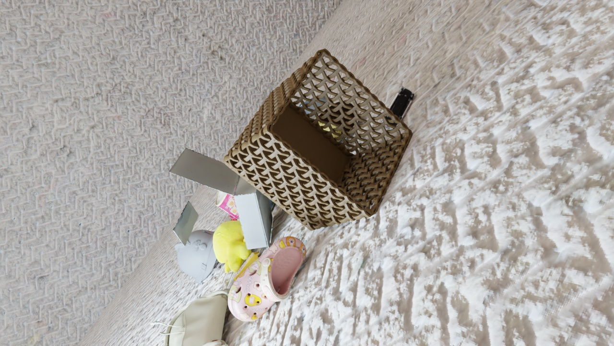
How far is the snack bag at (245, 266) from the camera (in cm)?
112.8
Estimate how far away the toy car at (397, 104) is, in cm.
98.6
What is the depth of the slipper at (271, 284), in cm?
85.6
